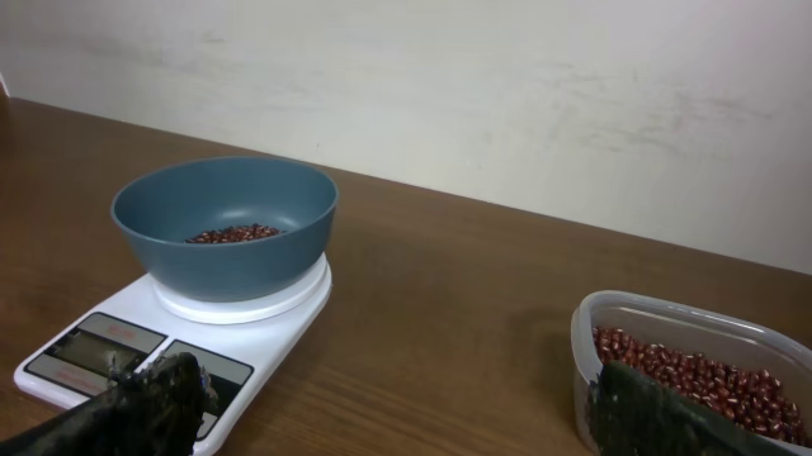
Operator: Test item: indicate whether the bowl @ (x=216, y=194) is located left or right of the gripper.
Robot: Left.
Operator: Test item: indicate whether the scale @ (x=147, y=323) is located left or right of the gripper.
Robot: Left.
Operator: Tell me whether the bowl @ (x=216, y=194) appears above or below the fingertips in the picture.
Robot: In the picture, the bowl @ (x=216, y=194) is above the fingertips.
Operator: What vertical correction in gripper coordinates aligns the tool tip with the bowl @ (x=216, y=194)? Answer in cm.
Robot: The up/down offset of the bowl @ (x=216, y=194) from the tool axis, in the gripper's own frame, is 6.5 cm down.
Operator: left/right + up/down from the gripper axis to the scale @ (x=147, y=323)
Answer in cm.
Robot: Move 19.3 cm to the left and 12.3 cm down.
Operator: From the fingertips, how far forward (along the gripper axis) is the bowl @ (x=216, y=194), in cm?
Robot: About 30.1 cm along the axis.
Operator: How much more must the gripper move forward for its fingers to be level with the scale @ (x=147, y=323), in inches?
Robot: Around 6.9 in to go.
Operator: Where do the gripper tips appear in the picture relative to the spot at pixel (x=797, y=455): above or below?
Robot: The gripper tips appear above the spot at pixel (x=797, y=455) in the picture.
